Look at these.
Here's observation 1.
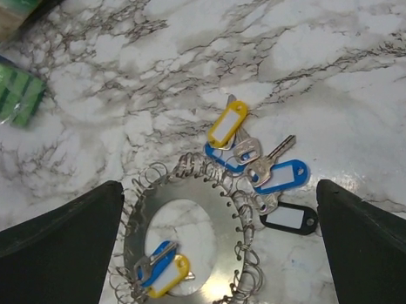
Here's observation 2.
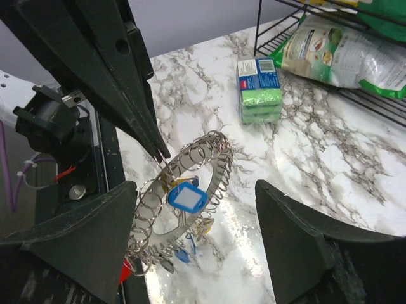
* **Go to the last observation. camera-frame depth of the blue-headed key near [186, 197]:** 7.8 inches
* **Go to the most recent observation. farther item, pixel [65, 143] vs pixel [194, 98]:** pixel [194, 98]
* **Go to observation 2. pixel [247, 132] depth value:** 19.2 inches
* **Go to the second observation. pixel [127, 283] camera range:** 14.1 inches
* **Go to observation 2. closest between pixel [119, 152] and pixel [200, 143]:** pixel [200, 143]
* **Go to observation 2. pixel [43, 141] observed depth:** 15.3 inches
